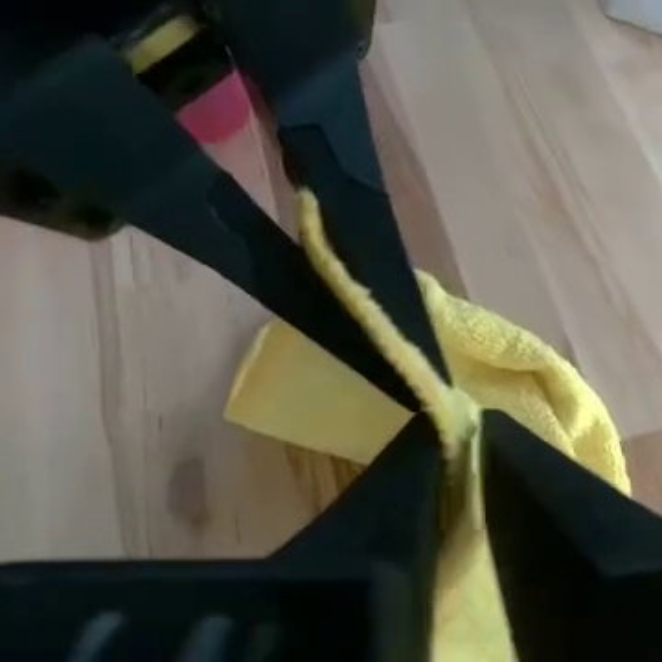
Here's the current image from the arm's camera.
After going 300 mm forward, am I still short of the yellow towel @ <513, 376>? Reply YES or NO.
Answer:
NO.
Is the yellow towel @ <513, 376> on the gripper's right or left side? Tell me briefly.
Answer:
right
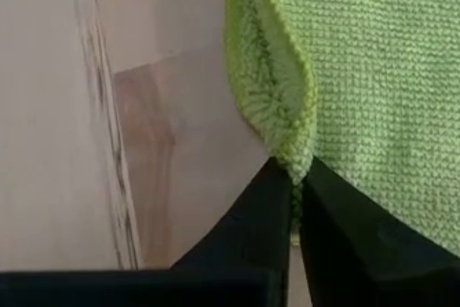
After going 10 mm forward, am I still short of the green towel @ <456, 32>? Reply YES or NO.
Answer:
YES.
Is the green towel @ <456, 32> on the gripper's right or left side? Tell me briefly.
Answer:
right
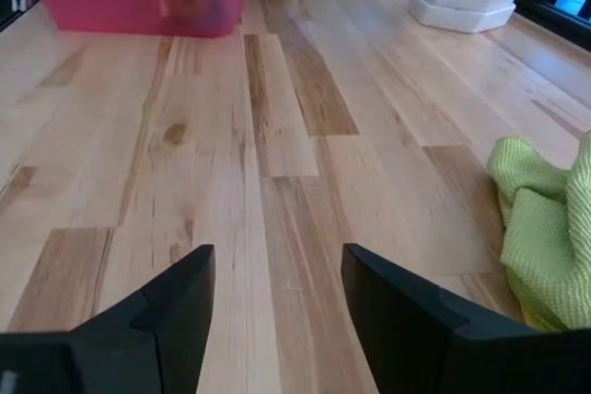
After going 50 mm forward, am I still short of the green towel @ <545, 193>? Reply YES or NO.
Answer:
YES.
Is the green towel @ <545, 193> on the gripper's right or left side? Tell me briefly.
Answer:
right
